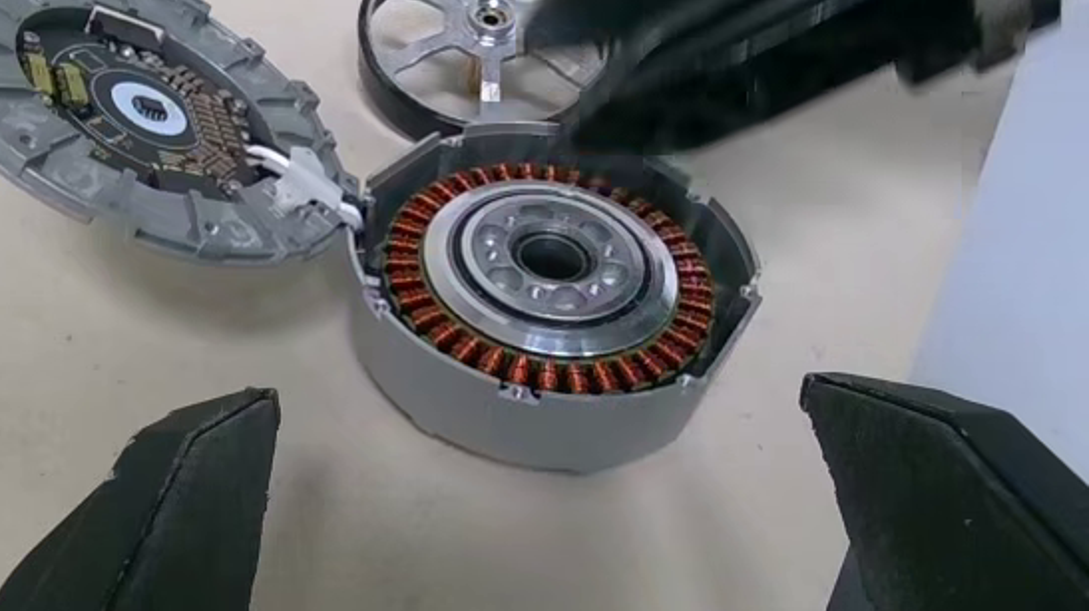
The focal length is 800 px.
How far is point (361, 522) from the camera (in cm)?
13.7
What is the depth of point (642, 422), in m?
0.136
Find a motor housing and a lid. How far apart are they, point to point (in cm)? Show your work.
Motor housing: pixel (550, 265), depth ≈ 15.9 cm
Lid: pixel (114, 94), depth ≈ 13.4 cm
Gap across the image ≈ 8.1 cm
Depth gap = 15.9 - 13.4 = 2.5 cm
Straight-line distance = √(gap across the image² + depth gap²) = √(8.1² + 2.5²) = 8.5 cm
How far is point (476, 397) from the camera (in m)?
0.132
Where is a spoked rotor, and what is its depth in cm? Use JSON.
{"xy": [484, 24], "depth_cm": 20.5}
